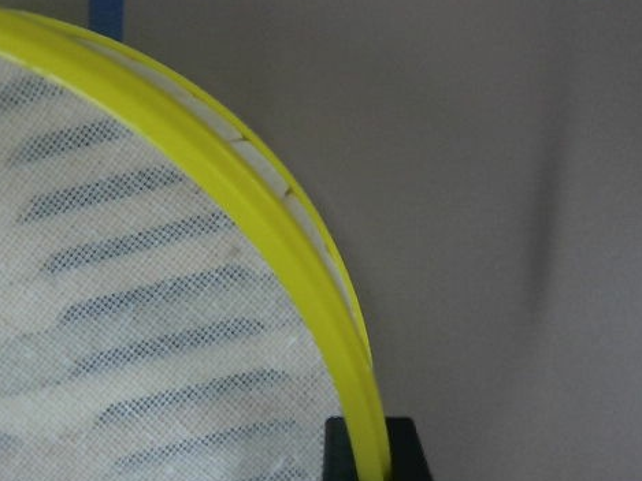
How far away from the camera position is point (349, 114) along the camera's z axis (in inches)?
7.09

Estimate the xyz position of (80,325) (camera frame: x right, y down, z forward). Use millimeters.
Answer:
(-63, 22, 166)

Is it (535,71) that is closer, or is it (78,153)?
(78,153)

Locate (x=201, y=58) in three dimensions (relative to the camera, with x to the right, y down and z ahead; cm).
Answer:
(-3.4, -5.2, 17.8)

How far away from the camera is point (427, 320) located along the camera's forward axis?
0.190m

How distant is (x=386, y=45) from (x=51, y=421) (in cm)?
13.7

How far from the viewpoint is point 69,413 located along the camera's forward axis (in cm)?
16.9

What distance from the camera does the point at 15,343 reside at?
167 mm

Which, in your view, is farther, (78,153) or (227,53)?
(227,53)

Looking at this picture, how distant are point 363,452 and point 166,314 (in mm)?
65

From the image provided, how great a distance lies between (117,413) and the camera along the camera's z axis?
0.169 metres

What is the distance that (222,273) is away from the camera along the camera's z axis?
0.531 ft

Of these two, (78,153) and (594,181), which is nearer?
(78,153)

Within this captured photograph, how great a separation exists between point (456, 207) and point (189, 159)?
91 mm

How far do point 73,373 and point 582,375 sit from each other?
0.480 ft

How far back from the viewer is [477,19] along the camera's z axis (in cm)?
17.5

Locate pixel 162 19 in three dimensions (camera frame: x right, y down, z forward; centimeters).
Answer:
(-4.5, -6.2, 17.7)

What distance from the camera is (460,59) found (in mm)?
177

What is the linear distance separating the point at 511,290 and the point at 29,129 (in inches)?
5.45

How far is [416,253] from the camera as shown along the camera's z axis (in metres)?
0.187

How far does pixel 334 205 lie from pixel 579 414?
0.324 ft
